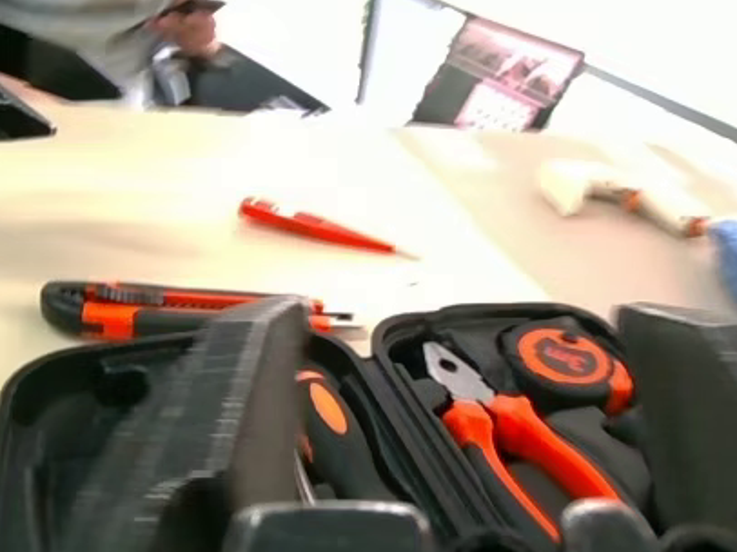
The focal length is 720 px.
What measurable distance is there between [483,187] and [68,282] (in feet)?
1.269

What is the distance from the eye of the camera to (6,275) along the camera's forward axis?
1.264 feet

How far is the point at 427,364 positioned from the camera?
33.6 centimetres

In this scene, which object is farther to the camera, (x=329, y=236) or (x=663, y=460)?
(x=329, y=236)

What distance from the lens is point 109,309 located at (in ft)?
1.132

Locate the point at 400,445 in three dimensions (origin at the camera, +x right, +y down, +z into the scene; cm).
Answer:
(1.3, 6.6, 27.6)

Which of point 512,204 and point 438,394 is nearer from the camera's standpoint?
point 438,394

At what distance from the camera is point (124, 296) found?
35.4 centimetres

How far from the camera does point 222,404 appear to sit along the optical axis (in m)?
0.073

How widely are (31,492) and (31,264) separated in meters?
0.193

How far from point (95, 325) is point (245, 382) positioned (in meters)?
0.290

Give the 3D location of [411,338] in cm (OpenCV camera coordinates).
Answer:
(2.2, 3.1, 35.3)

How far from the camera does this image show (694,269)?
54.9cm

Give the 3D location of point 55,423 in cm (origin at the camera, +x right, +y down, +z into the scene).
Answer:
(-11.9, 5.6, 27.8)

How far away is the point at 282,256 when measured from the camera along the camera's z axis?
1.517ft

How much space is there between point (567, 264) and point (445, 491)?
0.302 m

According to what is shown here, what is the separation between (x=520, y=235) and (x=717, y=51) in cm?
51.2

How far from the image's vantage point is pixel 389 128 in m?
0.769

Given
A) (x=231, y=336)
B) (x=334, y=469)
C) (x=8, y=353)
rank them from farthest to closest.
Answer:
(x=8, y=353), (x=334, y=469), (x=231, y=336)

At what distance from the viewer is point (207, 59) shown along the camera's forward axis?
1.177 meters

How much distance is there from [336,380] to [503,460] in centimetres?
8.3

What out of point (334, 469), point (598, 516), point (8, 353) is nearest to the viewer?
point (598, 516)

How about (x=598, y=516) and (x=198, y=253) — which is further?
(x=198, y=253)
